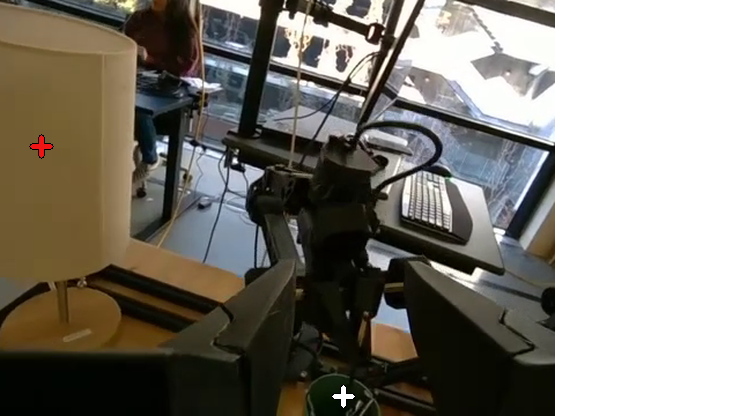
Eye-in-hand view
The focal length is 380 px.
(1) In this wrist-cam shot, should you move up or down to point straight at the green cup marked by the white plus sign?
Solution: down
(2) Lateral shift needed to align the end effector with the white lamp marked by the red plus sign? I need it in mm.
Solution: 250 left
